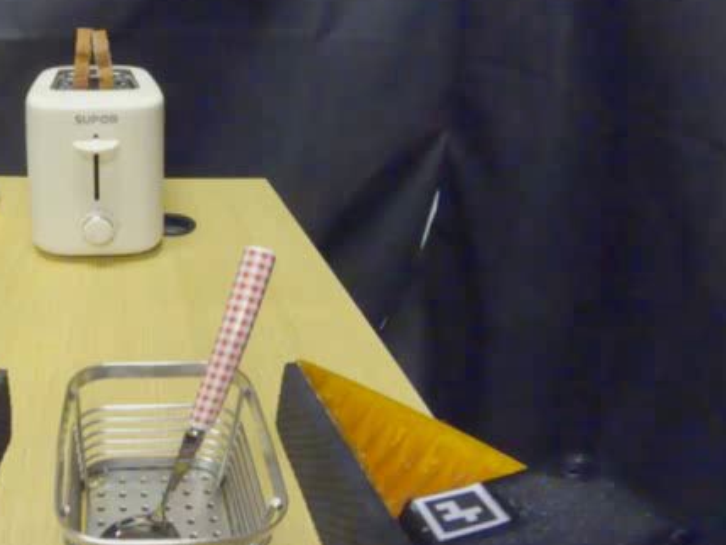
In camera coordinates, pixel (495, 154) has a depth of 86 centimeters.
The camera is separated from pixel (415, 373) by 111 centimeters.
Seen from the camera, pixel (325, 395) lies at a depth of 14 centimeters.
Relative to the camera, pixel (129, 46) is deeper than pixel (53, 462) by 42 centimeters.
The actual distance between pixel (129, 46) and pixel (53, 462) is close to 68 centimeters.
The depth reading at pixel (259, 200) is 70 centimeters.
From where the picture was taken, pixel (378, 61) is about 86 centimeters away.
